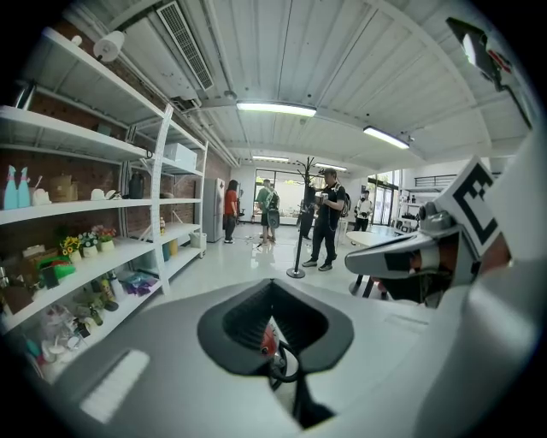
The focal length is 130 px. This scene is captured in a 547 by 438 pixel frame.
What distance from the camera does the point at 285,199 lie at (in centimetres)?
513.3

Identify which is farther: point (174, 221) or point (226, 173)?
point (226, 173)

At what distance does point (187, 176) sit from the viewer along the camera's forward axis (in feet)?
7.443

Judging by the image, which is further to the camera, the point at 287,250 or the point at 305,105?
the point at 287,250

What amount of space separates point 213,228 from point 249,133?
8.345 feet

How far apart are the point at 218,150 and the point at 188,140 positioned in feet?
7.042

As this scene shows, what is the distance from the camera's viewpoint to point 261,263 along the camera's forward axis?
2034 millimetres

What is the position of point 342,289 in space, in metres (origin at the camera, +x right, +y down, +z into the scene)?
(0.893, 0.890, 1.419)

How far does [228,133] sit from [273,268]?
342.2cm

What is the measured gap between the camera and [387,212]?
4.761m

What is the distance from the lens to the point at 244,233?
3790 mm

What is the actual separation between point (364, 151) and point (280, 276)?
3.983m

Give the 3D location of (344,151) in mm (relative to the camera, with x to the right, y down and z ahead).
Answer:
(2157, -2056, 3343)

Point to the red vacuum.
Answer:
(267, 340)

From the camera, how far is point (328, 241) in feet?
6.133

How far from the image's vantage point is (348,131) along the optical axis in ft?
7.468

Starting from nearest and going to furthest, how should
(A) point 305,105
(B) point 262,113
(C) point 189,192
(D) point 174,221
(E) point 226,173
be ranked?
1. (A) point 305,105
2. (D) point 174,221
3. (B) point 262,113
4. (C) point 189,192
5. (E) point 226,173

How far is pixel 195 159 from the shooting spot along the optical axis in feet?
5.026
